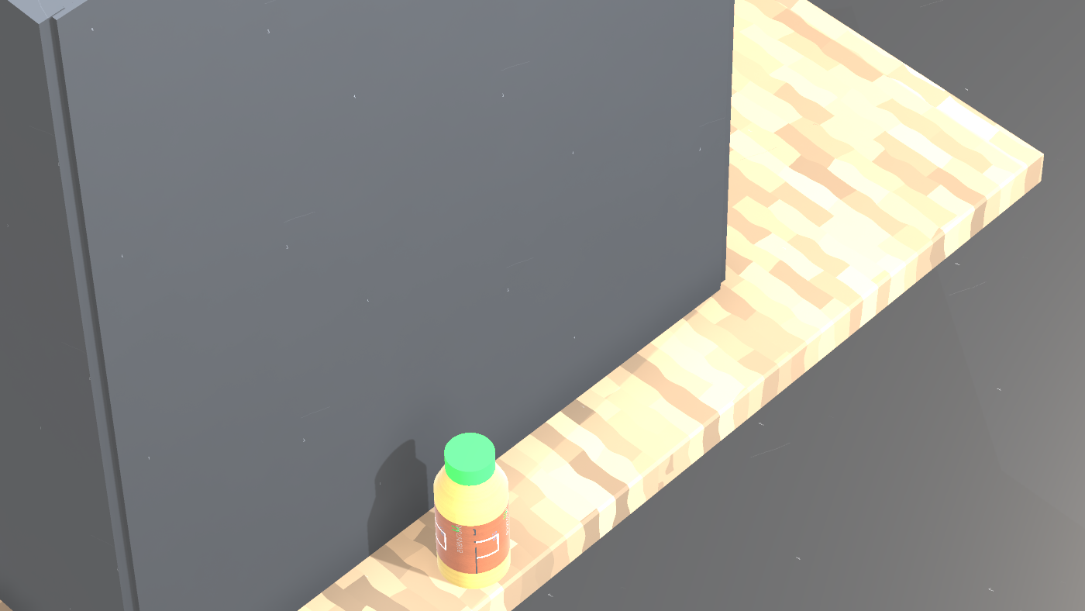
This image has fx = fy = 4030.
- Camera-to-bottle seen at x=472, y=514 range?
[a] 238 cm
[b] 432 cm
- a
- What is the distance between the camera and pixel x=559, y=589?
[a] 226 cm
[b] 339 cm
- b
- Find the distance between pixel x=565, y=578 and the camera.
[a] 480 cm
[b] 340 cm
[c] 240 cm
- b
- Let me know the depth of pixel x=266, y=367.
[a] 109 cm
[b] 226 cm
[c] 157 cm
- b
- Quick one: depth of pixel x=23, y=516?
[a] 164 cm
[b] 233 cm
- b
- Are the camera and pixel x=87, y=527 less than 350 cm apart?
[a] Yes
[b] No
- a
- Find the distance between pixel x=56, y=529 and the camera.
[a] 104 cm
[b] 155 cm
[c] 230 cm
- c
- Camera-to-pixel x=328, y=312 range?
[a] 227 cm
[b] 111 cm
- a
